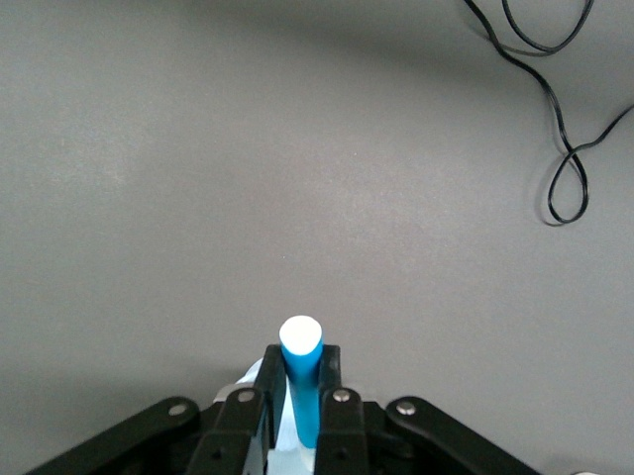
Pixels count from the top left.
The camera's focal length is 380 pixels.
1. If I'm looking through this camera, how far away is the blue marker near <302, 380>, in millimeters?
150 mm
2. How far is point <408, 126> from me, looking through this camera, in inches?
14.5 in
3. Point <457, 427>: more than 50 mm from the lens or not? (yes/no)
Yes
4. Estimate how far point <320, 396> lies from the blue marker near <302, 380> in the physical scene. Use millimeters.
25 mm
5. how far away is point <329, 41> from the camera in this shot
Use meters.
0.373 m
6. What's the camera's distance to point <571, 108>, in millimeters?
388 mm
